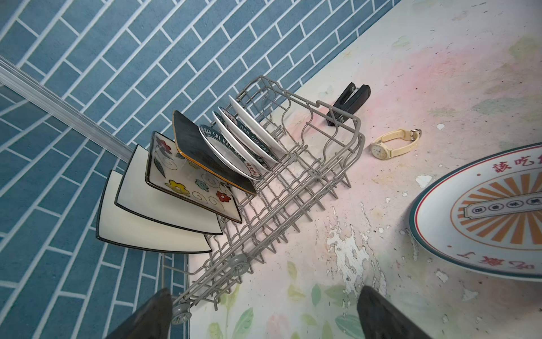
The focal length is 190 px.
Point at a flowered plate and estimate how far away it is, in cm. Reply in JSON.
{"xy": [174, 174], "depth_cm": 36.4}
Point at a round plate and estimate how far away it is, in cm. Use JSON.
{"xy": [230, 161], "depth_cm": 39.0}
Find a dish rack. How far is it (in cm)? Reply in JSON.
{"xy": [324, 149], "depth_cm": 40.1}
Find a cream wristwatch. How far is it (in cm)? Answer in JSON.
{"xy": [382, 152], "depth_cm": 32.1}
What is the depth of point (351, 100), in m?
0.403
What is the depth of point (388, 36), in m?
0.486
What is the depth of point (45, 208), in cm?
34.8
